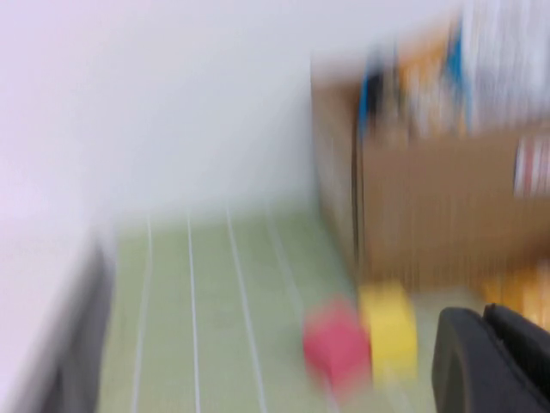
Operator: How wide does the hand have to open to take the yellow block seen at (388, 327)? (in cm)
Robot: 3.8cm
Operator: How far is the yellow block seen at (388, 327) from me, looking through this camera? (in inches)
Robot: 15.9in
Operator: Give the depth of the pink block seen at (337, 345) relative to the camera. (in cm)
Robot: 39.3cm
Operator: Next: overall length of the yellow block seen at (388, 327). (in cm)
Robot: 8.6cm
